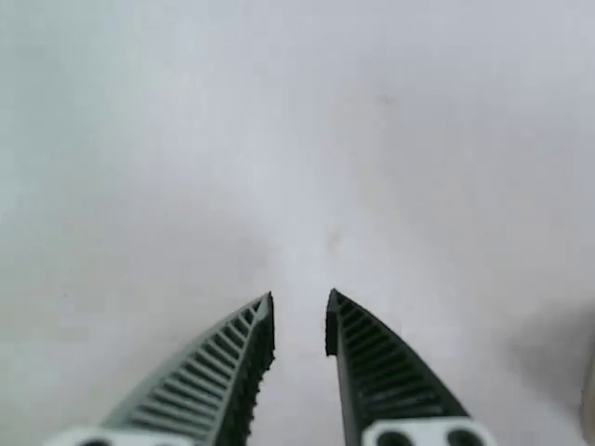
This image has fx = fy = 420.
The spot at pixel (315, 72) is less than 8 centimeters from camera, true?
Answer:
No
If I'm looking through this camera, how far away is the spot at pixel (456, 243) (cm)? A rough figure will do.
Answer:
17 centimeters
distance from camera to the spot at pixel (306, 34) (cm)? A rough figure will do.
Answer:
17 centimeters
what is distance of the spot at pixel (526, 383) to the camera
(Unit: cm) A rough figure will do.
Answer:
17 centimeters
